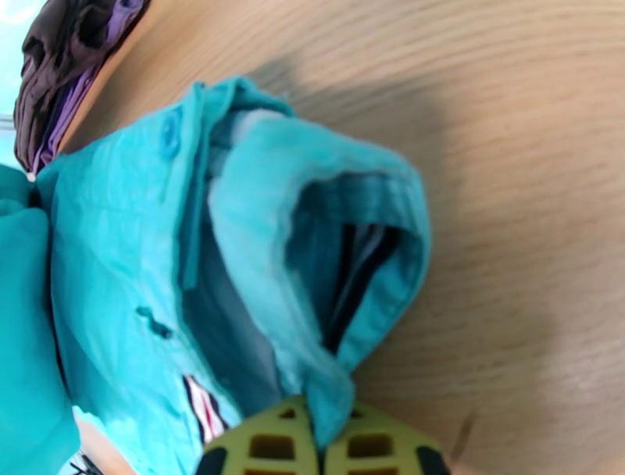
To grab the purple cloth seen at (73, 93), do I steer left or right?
Left
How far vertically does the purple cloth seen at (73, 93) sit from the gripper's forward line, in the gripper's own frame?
Up 11.6 cm
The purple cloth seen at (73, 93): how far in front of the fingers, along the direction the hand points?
19.6 cm
